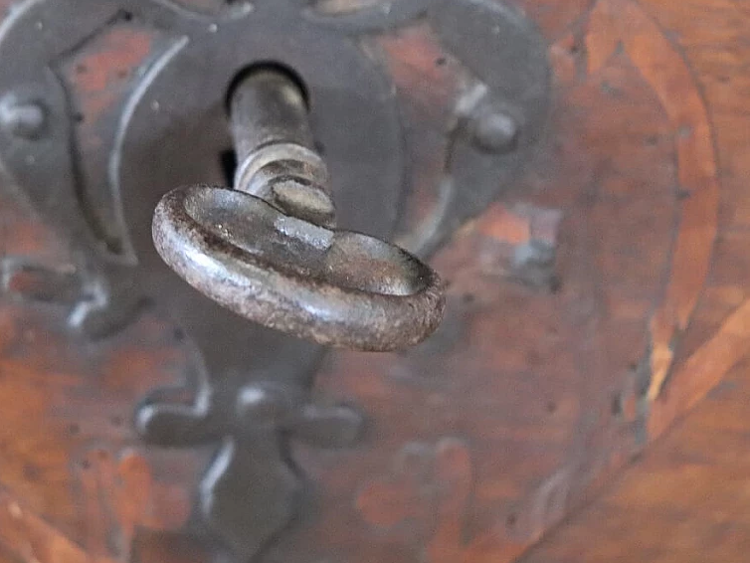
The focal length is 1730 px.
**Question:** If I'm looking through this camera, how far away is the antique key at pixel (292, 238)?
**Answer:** 206 mm

